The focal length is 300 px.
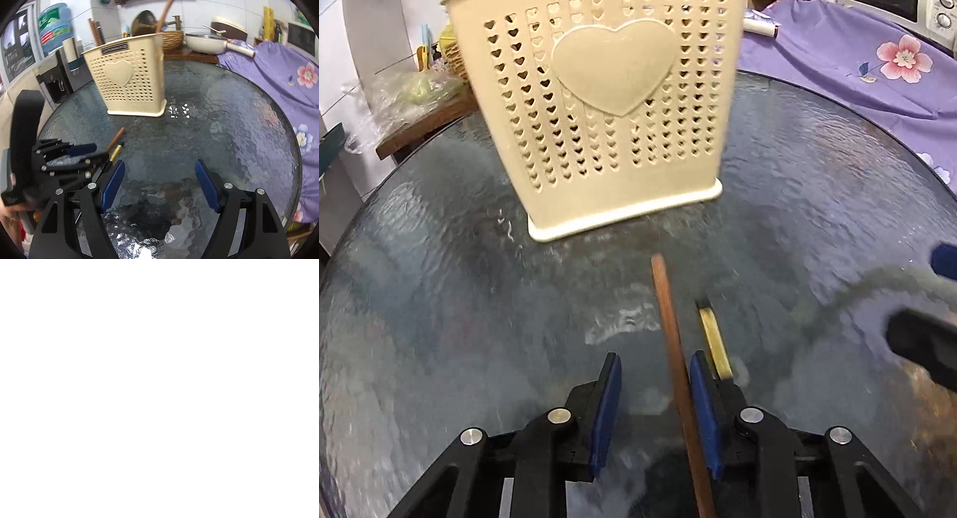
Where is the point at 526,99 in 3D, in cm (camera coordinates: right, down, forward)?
(-5.1, -7.3, 11.6)

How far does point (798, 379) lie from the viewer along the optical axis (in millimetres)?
115

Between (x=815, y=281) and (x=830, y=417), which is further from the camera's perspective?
(x=815, y=281)

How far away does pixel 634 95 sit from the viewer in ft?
0.426

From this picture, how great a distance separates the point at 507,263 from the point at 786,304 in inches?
6.49

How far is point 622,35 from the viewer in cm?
10.4

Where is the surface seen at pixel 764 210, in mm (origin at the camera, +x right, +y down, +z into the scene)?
(86, -34, 189)

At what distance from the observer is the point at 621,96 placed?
5.04 inches

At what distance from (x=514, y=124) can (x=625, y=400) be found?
136mm

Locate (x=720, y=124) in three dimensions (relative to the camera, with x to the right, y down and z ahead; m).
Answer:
(0.047, -0.079, 0.157)

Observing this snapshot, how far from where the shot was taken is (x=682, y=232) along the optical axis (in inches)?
7.07

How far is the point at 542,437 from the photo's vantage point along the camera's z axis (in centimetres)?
6.7

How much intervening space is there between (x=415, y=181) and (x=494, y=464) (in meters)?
0.354

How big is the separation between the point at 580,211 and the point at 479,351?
0.100 m

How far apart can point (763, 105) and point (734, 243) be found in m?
0.260

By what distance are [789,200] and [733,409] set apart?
0.554 feet

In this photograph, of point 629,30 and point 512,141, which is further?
point 512,141

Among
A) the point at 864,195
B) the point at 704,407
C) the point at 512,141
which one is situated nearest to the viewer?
the point at 704,407

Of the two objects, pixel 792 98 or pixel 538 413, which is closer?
pixel 538 413

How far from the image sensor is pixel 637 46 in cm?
10.9

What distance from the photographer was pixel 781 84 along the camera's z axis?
1.310 ft

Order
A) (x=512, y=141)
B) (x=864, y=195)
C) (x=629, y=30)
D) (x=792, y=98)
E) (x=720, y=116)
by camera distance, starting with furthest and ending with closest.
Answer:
(x=792, y=98) → (x=864, y=195) → (x=720, y=116) → (x=512, y=141) → (x=629, y=30)

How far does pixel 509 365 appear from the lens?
13.2 cm
